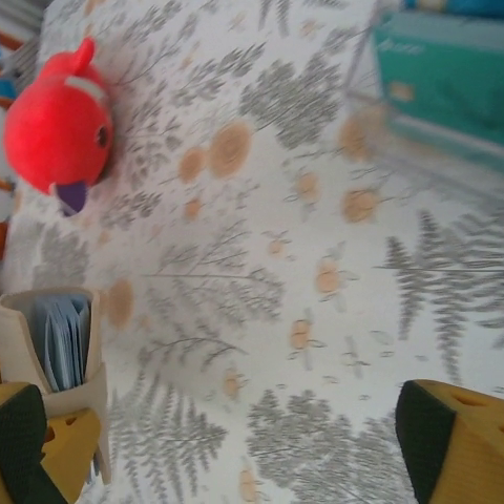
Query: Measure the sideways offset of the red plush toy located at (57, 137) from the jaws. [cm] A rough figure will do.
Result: Left by 14 cm
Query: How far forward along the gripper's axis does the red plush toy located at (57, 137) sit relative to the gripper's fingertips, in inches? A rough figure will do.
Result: 11 in
